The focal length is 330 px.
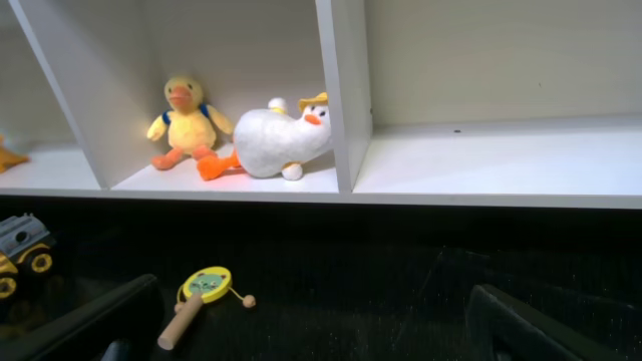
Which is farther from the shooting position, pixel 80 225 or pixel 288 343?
pixel 80 225

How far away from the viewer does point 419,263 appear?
352 millimetres

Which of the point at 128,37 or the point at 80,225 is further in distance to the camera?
the point at 80,225

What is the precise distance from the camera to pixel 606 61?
39.1 cm

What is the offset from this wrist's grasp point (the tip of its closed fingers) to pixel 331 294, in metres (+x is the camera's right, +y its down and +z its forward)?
(0.012, 0.081, 0.230)

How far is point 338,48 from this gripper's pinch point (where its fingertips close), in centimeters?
22.7

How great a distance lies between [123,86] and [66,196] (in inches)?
6.56

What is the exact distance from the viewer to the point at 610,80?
400mm

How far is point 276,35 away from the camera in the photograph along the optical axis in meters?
0.445

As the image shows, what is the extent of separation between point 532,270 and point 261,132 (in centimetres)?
30.6

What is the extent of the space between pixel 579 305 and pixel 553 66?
289 mm

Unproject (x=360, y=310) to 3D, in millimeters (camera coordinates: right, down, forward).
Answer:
(39, 119, 307)

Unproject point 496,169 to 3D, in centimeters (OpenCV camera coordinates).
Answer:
(17.6, -1.4, 32.6)

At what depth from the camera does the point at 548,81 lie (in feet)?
1.362

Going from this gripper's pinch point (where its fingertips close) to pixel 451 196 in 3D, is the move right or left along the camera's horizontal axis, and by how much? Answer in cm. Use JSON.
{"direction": "right", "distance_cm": 12.1}

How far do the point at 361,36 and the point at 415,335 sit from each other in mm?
326

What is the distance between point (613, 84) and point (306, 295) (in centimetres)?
44.7

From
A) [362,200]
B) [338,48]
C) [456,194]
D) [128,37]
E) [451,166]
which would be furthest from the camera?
[128,37]

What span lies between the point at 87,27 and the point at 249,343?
404 millimetres

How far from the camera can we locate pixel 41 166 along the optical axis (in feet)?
1.762

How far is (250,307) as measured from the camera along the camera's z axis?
32.8cm

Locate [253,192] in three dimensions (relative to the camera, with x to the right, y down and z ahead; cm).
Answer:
(-7.1, 0.9, 35.5)

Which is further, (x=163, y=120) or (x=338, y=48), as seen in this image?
(x=163, y=120)

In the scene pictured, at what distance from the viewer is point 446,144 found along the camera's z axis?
15.65 inches

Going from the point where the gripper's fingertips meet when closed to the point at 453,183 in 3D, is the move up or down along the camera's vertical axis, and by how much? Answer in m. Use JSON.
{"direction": "up", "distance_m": 0.031}

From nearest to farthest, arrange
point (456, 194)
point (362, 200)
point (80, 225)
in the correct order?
point (456, 194) < point (362, 200) < point (80, 225)

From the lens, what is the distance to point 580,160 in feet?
1.051
